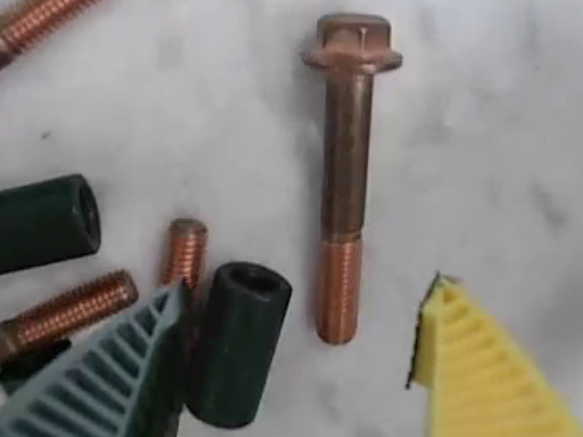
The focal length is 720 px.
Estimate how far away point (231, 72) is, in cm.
16.6
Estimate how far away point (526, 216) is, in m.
0.174
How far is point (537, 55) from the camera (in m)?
0.165
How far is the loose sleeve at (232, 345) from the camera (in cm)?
17.1
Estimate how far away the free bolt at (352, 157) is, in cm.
17.2
